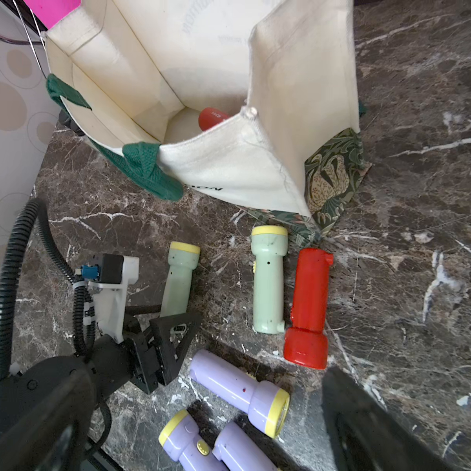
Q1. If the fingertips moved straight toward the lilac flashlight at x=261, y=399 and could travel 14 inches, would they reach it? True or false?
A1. true

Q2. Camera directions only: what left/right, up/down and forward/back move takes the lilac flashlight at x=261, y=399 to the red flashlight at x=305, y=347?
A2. right by 1.8 inches, up by 2.2 inches, back by 0.4 inches

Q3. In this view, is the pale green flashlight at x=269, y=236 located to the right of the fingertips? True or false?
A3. true

